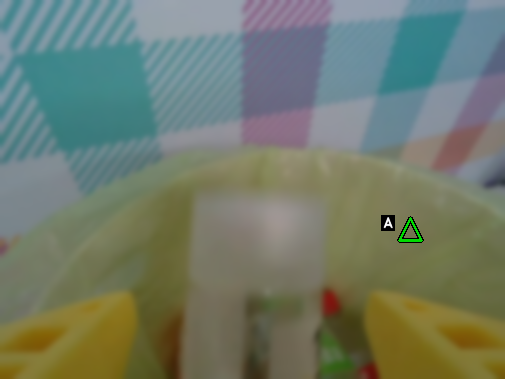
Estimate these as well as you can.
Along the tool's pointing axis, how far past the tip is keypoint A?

11.2 centimeters

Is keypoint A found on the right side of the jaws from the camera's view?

yes

